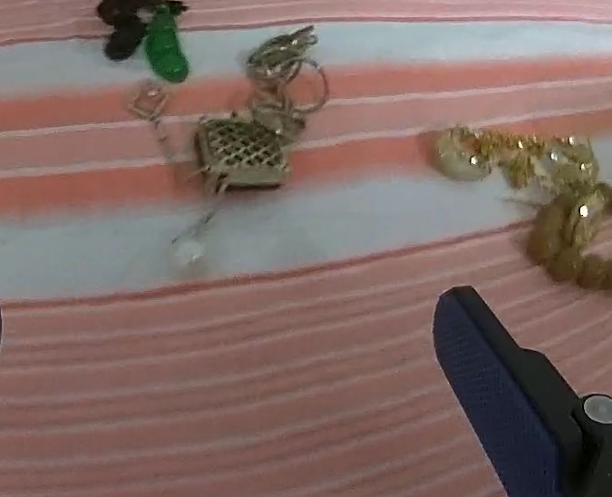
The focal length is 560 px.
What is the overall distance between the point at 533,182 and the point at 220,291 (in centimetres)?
12.8

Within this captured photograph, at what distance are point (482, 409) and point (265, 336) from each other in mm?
72

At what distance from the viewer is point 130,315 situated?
14.7 cm

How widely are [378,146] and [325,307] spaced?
6.7cm

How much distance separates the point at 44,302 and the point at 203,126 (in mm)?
72

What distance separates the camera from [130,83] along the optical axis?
0.186 meters

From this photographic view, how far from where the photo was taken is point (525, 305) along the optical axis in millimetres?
177

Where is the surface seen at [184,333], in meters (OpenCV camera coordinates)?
(-0.032, 0.023, 0.148)

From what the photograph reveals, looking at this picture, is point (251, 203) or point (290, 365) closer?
point (290, 365)

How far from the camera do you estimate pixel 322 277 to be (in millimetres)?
166

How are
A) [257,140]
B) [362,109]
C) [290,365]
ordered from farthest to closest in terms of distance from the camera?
[362,109]
[257,140]
[290,365]

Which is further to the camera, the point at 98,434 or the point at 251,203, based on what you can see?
the point at 251,203

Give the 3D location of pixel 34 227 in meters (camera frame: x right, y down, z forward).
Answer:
(-0.079, -0.004, 0.152)

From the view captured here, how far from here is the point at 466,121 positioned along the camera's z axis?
8.49 inches

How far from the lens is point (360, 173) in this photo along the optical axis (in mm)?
189

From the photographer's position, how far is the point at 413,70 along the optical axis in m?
0.223

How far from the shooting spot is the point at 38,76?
0.179m

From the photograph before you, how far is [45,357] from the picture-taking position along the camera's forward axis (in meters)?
0.134

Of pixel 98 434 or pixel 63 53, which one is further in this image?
pixel 63 53

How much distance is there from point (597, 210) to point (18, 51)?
0.750ft

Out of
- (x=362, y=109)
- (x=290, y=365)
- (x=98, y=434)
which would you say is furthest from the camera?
(x=362, y=109)

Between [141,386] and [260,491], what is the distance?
1.60 inches

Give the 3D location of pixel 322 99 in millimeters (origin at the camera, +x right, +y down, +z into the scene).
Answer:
(7, -55, 202)
